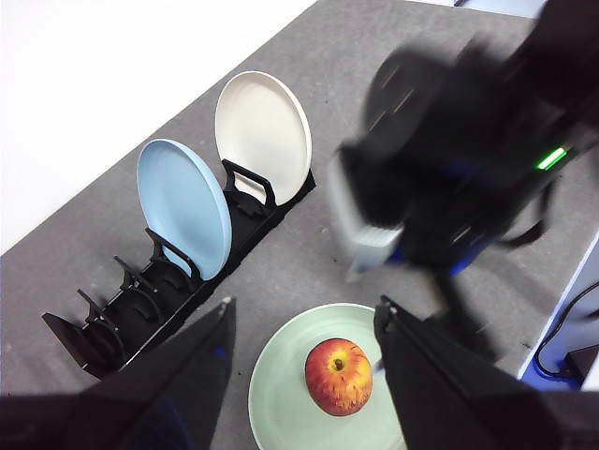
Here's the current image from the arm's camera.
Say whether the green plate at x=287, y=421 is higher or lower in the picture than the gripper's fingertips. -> lower
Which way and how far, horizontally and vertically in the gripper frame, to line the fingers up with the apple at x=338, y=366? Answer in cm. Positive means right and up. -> (+3.2, -21.0)
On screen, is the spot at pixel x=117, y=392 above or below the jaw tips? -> below
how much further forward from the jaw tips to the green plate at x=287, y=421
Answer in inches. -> 9.9
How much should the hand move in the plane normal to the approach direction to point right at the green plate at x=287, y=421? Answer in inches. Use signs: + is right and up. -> (-0.8, -11.7)
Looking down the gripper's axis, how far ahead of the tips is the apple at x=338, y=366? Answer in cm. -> 23.7
